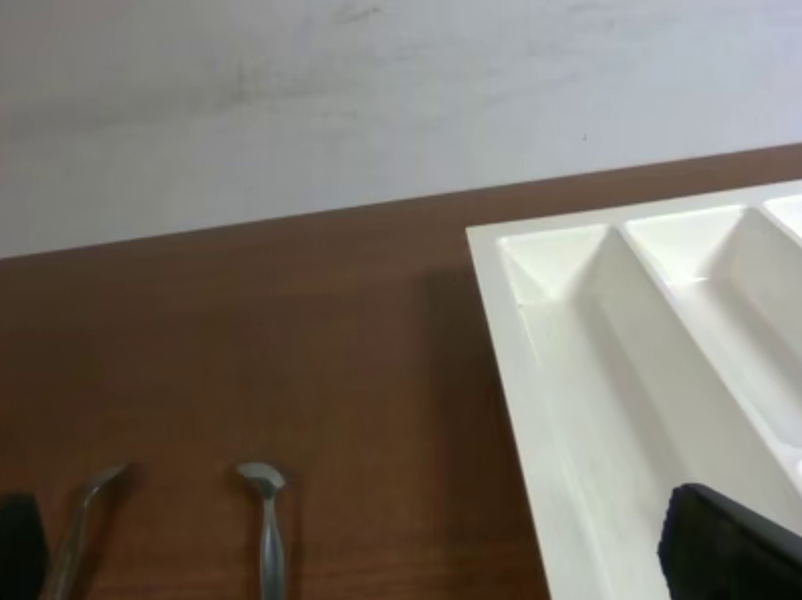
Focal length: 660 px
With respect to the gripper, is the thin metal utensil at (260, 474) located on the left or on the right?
Left.
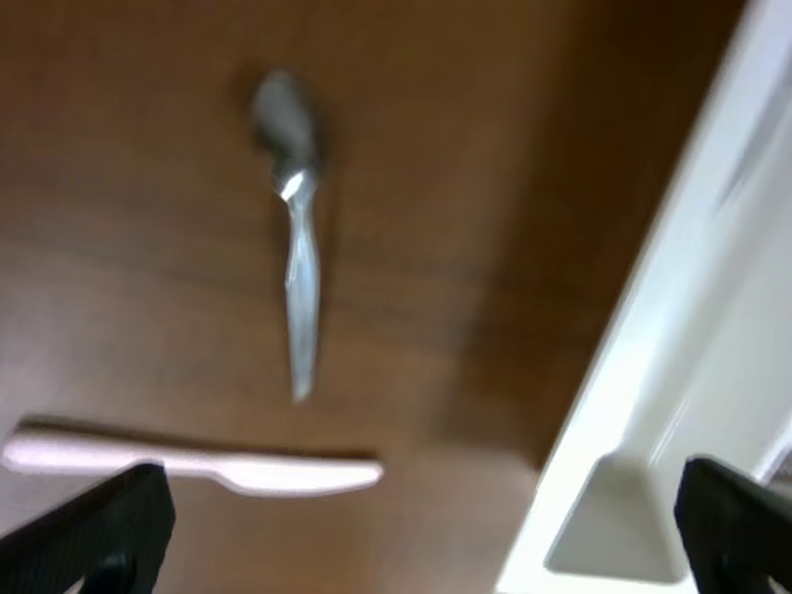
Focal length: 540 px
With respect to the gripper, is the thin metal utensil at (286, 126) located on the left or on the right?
Left.
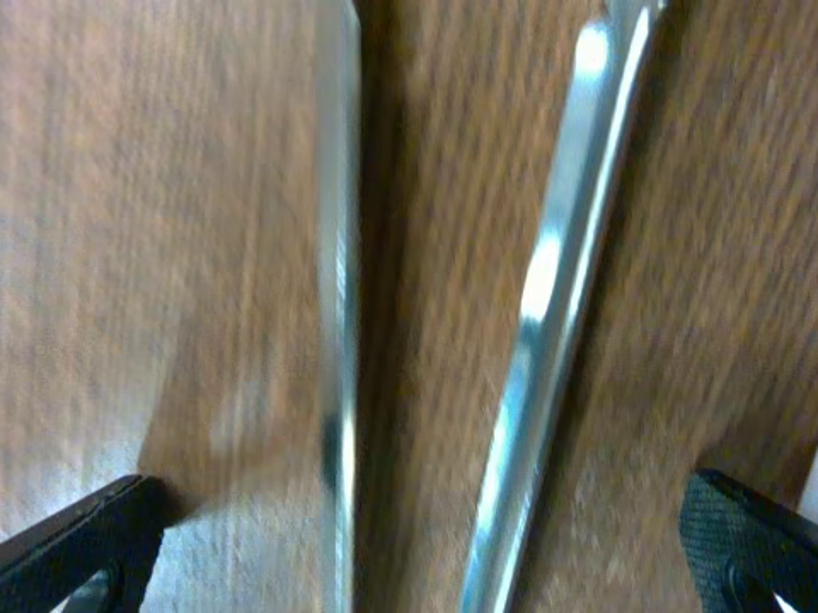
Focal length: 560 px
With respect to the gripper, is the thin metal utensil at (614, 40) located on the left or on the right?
Right.
